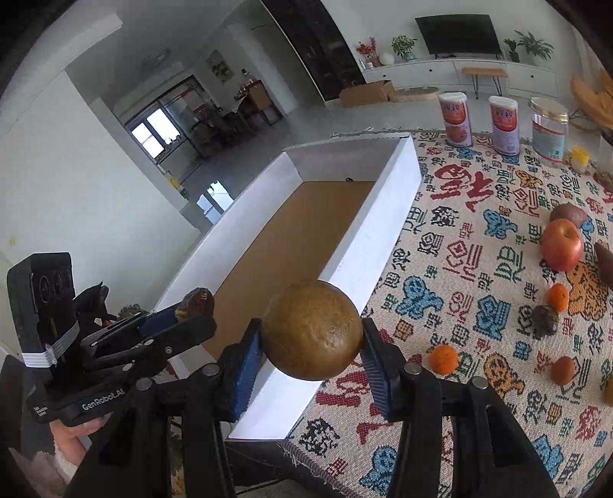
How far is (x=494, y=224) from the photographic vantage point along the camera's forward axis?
0.878 ft

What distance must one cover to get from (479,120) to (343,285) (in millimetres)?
1998

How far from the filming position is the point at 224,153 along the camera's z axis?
12.814ft

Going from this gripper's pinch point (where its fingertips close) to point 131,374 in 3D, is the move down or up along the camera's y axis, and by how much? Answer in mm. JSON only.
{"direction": "down", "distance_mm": 31}

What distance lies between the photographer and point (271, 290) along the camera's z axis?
0.392m

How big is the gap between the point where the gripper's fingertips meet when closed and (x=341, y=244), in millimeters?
135

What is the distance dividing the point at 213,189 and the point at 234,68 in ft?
9.030

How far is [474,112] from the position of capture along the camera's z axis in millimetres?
1320

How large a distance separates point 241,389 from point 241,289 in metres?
0.372

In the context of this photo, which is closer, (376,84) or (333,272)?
(333,272)

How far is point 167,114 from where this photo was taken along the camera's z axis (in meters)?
3.518

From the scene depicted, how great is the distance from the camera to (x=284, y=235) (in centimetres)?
47.0

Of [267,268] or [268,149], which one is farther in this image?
[268,149]

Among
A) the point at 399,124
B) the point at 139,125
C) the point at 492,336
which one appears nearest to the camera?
the point at 492,336

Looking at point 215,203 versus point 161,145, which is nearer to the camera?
point 215,203

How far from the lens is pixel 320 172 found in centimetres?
50.9

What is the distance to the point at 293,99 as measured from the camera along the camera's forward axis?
3.677 m

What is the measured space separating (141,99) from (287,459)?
5521 millimetres

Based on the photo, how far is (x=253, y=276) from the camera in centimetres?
43.8

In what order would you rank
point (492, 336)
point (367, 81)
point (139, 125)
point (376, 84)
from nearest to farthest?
point (492, 336) < point (376, 84) < point (367, 81) < point (139, 125)

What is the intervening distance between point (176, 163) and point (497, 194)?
5.492 meters

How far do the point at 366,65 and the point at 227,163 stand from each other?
2.444m

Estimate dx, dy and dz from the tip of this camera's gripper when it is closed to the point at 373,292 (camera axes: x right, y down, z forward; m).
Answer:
(0.084, 0.003, 0.178)

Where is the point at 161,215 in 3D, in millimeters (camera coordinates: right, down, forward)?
(-1238, -398, 1655)

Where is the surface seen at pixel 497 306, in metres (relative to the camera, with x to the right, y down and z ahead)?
(0.221, 0.050, 0.209)

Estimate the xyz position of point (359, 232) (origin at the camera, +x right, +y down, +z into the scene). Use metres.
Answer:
(0.054, -0.034, 0.249)

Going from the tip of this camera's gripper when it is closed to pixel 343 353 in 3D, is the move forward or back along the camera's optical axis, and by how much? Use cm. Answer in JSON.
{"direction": "back", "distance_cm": 3.3}
